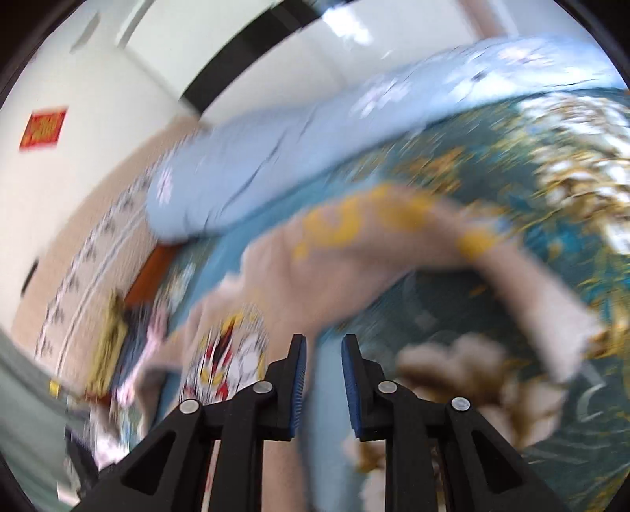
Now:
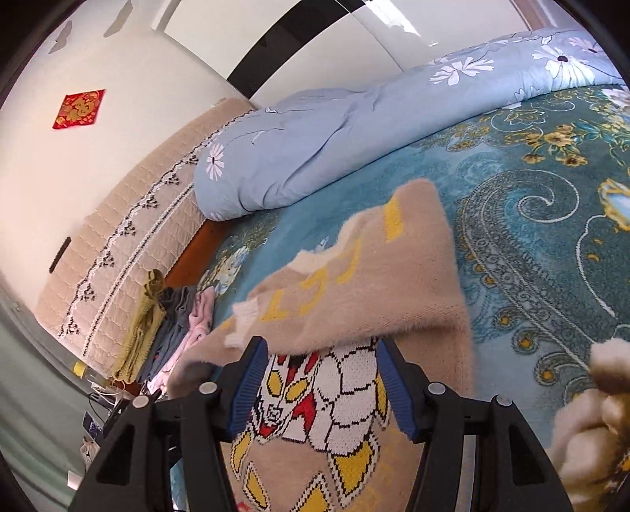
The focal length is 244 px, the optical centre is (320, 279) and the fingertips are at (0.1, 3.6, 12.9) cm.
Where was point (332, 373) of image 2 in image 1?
[237, 363]
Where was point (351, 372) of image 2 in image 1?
[247, 362]
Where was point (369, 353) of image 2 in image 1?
[258, 349]
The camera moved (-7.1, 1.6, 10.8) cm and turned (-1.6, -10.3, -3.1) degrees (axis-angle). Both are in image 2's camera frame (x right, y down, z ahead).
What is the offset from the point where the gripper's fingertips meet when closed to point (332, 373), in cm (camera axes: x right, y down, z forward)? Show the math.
Match in image 1: (237, 363)
Lens distortion: too large to triangulate
Estimated depth ≈ 20.9 cm
Right of the camera ≈ 1.0 cm
Down from the camera ≈ 8.4 cm
Offset = (right, down, depth) − fingertips = (1.0, 8.4, 20.9) − (0.1, 3.6, 12.9) = (0.9, 4.8, 8.0) cm
Would closing now pinch that exact spot? no
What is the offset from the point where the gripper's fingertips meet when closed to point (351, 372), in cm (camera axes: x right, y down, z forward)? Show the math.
Match in image 1: (247, 362)
Lens distortion: too large to triangulate
Estimated depth ≈ 19.4 cm
Right of the camera ≈ 2.6 cm
Down from the camera ≈ 7.8 cm
Offset = (right, down, depth) − fingertips = (2.6, 7.8, 19.4) − (0.1, 3.6, 12.9) = (2.5, 4.2, 6.5) cm
Would closing now pinch that exact spot? no
